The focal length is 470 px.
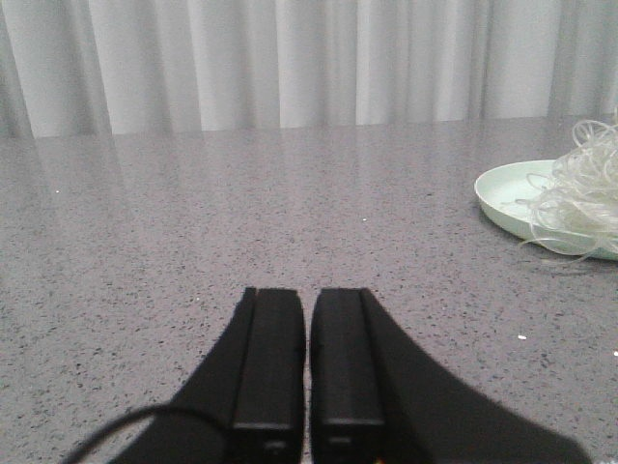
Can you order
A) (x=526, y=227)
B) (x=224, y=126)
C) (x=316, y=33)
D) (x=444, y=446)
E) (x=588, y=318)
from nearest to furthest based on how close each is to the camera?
(x=444, y=446) < (x=588, y=318) < (x=526, y=227) < (x=316, y=33) < (x=224, y=126)

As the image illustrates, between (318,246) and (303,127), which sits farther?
(303,127)

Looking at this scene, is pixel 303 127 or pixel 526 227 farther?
pixel 303 127

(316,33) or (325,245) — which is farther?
(316,33)

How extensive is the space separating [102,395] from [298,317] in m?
0.174

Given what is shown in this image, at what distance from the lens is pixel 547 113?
771 mm

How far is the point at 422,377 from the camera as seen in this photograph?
76mm

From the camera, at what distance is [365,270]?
1.083 ft

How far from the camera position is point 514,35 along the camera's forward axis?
74.6cm

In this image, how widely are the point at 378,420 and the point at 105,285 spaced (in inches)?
11.63

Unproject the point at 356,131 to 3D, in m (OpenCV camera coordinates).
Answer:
(0.073, -0.122, 0.738)

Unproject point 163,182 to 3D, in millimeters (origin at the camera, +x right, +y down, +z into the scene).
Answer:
(-167, -32, 543)

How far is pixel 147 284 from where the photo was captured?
327 mm

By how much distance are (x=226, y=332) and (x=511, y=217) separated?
311 mm

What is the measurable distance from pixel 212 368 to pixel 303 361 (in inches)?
0.79

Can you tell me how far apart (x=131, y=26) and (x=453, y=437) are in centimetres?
79.2

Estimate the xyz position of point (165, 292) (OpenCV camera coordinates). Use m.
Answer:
(-0.096, 0.054, 0.316)

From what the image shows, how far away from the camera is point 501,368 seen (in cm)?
23.3

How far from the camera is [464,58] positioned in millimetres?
749

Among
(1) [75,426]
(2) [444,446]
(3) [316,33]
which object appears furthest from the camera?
(3) [316,33]

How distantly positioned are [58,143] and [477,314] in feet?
2.330

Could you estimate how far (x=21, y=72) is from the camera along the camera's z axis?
0.742m

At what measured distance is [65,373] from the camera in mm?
247
